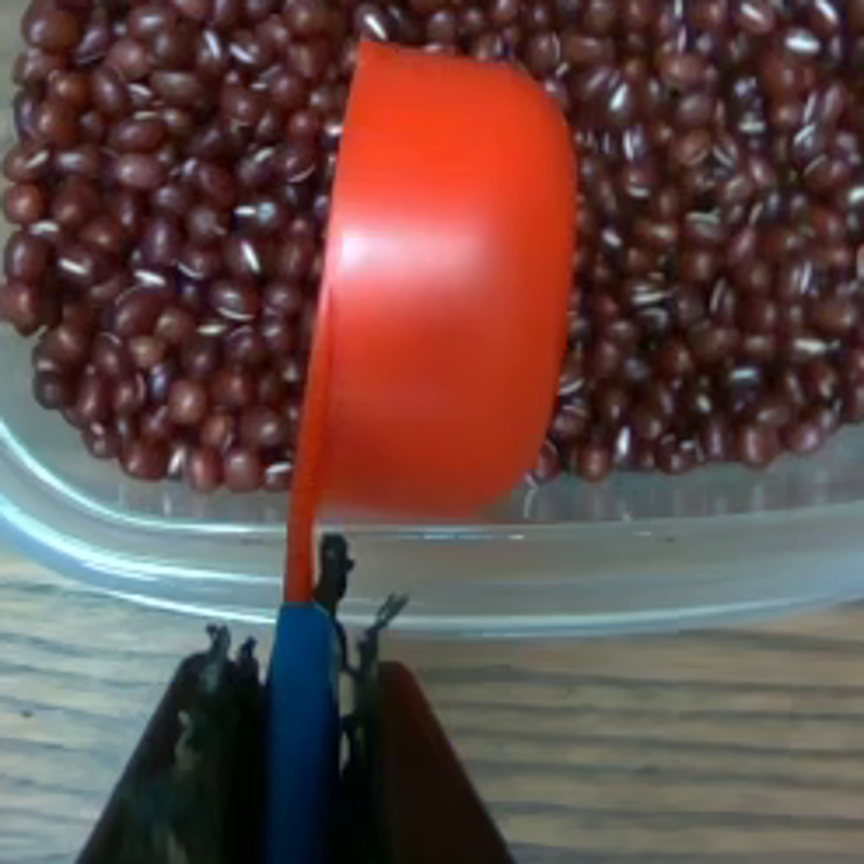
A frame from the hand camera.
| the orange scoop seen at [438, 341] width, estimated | 0.029 m |
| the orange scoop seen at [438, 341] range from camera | 0.128 m |
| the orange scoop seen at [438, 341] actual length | 0.055 m |
